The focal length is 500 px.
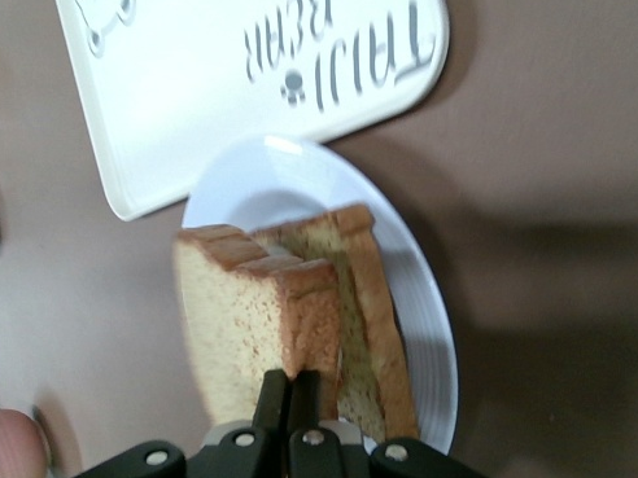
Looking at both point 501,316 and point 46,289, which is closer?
point 501,316

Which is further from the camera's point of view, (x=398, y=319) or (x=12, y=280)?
(x=12, y=280)

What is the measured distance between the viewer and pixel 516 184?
0.212 meters

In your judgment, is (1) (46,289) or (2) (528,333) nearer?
(2) (528,333)

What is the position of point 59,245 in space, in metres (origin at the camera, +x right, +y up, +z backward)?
(-0.340, -0.008, -0.658)

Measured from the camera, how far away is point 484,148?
21.8cm

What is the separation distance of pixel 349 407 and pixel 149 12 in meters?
0.323

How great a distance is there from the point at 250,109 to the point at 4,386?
1128mm

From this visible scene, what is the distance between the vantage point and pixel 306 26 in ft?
0.887

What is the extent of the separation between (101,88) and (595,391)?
45.6 cm

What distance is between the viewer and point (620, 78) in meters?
0.175

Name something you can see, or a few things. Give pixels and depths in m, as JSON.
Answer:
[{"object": "plate", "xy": [424, 290], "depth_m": 0.216}]

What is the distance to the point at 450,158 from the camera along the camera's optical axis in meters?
0.231

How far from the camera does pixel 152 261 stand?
0.472m

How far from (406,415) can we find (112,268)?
41.2 centimetres

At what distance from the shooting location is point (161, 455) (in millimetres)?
112

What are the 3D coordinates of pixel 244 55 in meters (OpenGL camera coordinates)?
(-0.047, 0.117, -0.313)

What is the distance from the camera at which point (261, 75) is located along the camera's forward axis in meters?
0.305
